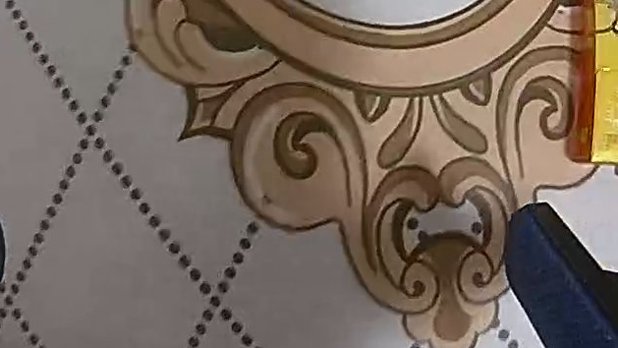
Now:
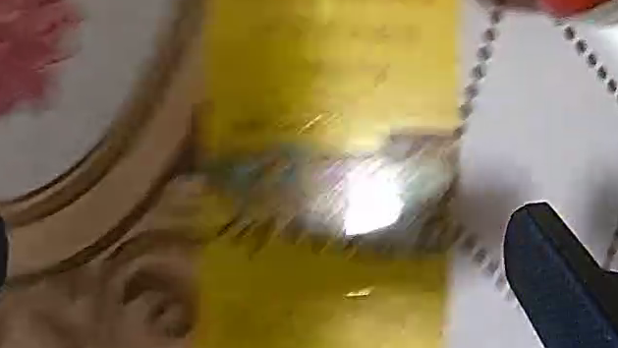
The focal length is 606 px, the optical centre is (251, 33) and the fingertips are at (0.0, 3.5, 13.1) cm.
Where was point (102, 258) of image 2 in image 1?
[504, 69]
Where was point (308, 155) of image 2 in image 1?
out of view
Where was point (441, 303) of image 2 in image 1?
out of view
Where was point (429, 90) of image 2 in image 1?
out of view
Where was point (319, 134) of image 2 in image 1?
out of view
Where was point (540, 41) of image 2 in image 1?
out of view
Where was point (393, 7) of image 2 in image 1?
out of view
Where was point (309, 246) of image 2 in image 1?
out of view
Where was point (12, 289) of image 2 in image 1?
[426, 99]
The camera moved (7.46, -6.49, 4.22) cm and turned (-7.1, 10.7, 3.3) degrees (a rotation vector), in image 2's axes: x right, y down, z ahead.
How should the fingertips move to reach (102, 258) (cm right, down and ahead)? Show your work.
Match in image 1: (504, 69)
Lens distortion: too large to triangulate
Depth ≈ 12.9 cm
Right of the camera ≈ -3.4 cm
Down from the camera ≈ 5.1 cm
Offset = (right, down, depth) - fingertips = (-3.4, 5.1, 12.9) - (0.0, 3.5, 13.1) = (-3.4, 1.6, -0.2) cm
Is that point where the fingertips would close? maybe
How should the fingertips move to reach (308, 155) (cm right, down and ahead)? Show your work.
Match in image 1: out of view, so can't triangulate
Depth ≈ 12.9 cm
Right of the camera = (x - centre x) × depth / focal length = (308 - 251) × 12.9 / 606 = 1.2 cm
Down from the camera = (y - centre y) × depth / focal length = (155 - 33) × 12.9 / 606 = 2.6 cm
Offset = (right, down, depth) - fingertips = (1.2, 2.6, 12.9) - (0.0, 3.5, 13.1) = (1.2, -0.9, -0.2) cm
Is that point where the fingertips would close? yes
